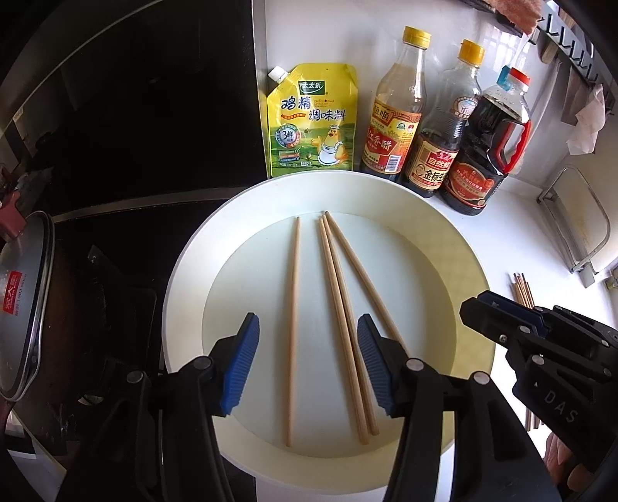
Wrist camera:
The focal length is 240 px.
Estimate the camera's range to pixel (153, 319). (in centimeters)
22 cm
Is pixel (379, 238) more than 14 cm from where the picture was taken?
yes
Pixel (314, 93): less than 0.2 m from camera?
no
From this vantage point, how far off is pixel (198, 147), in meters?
0.26 m
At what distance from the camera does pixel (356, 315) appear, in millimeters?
220 mm
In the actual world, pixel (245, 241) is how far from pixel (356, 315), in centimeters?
14 cm
